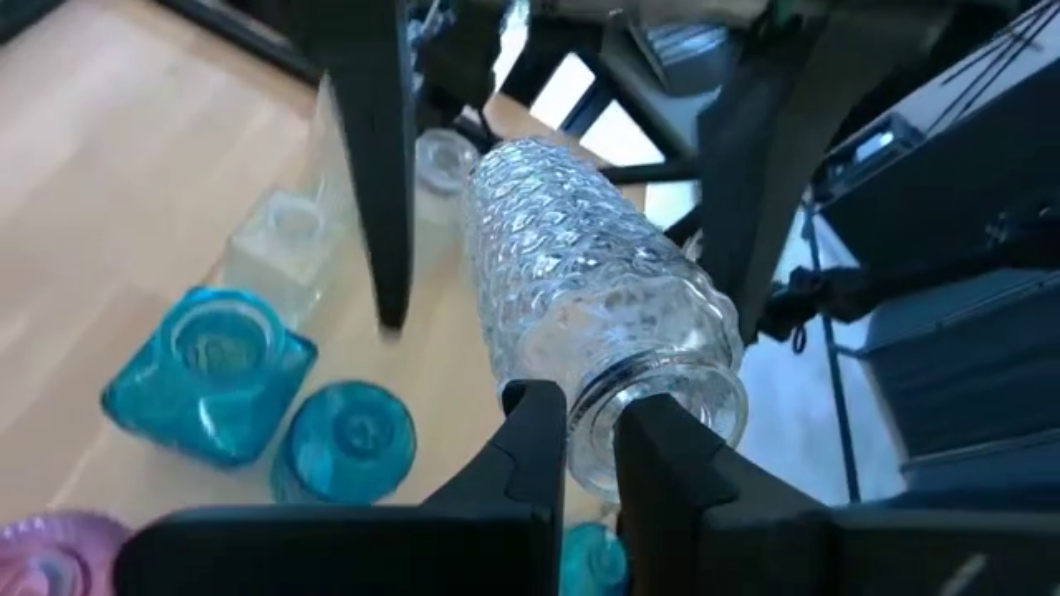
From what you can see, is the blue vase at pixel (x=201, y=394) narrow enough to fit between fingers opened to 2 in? nope
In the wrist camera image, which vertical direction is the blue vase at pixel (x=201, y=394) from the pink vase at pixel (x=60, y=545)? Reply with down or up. up
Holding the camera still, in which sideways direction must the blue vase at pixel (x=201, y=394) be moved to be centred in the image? right
